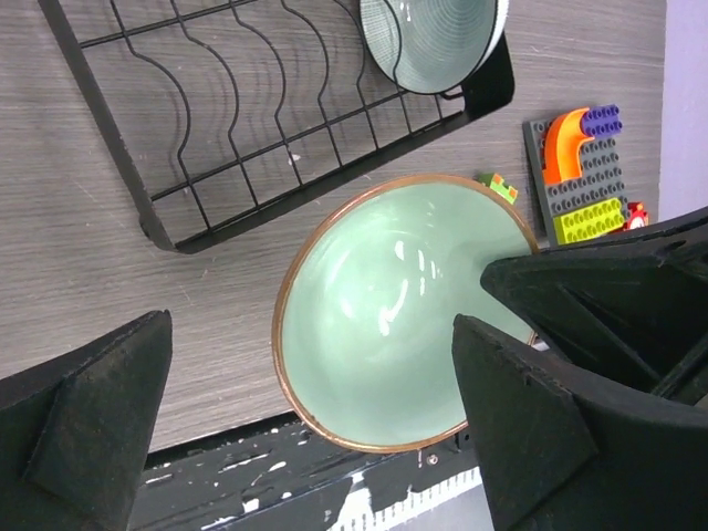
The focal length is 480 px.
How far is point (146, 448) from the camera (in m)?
0.13
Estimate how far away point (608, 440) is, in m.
0.07
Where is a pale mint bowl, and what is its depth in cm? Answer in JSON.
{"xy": [382, 279], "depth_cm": 21.5}
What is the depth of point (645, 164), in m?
0.58
